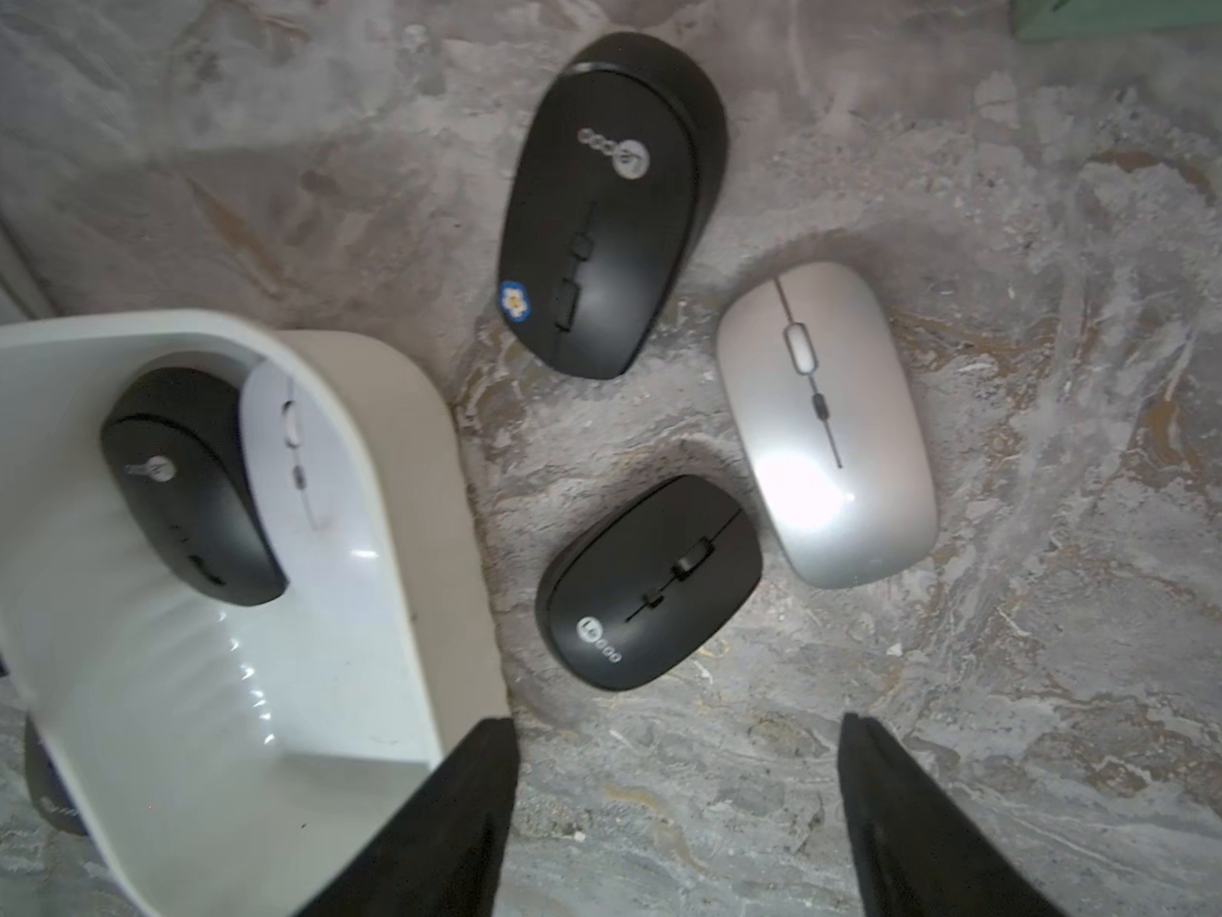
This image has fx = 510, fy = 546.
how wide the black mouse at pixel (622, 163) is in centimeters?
5.8 centimeters
